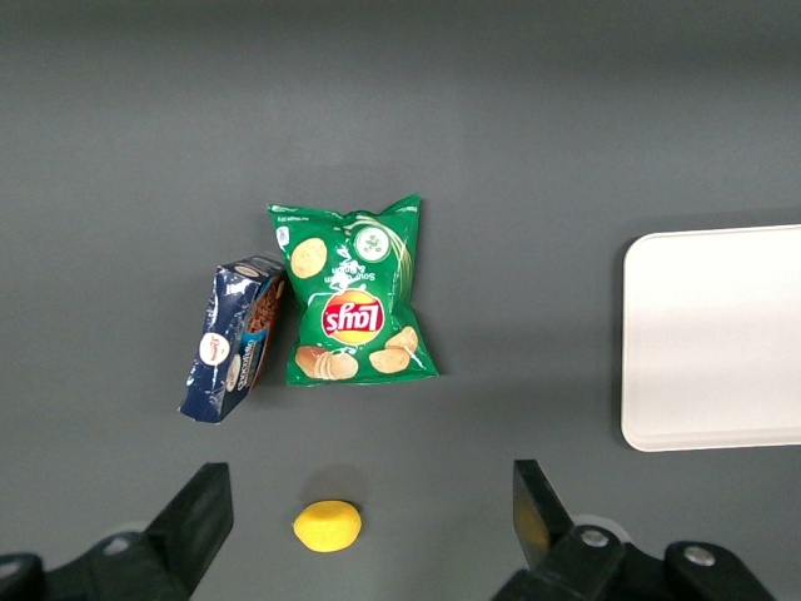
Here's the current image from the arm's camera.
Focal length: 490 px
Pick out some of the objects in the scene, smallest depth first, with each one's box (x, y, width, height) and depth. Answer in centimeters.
1. dark blue snack box: [180, 255, 105, 168], 44.9 cm
2. green chip bag: [268, 195, 170, 191], 49.6 cm
3. white rectangular tray: [622, 225, 179, 227], 55.0 cm
4. yellow lemon: [293, 500, 69, 52], 55.9 cm

